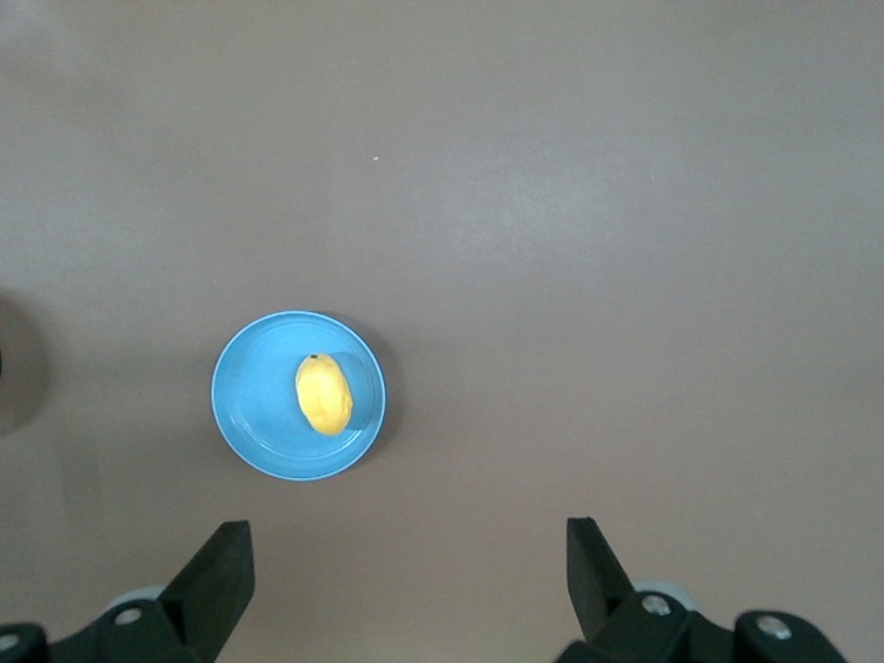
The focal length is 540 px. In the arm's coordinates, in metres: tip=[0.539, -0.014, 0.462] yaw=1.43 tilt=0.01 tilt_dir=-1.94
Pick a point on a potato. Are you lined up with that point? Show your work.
Potato: at (326, 394)
Where the gripper would land: (434, 340)
Offset right in the image ≈ -0.113 m
Offset up in the image ≈ -0.048 m
Image right, in the arm's axes = (cos(yaw), sin(yaw)) = (cos(1.43), sin(1.43)) = (0.140, 0.990)
Image up, in the arm's axes = (-sin(yaw), cos(yaw)) = (-0.990, 0.140)
Move = offset right × image right + offset up × image up = -0.113 × (0.140, 0.990) + (-0.048) × (-0.990, 0.140) = (0.032, -0.119) m
Target = tip + move = (0.539, -0.014) + (0.032, -0.119) = (0.571, -0.133) m
Length of the move = √(0.032² + (-0.119)²) = 0.123 m
Lined up (within 0.02 m)? 0.123 ≥ 0.02, so no
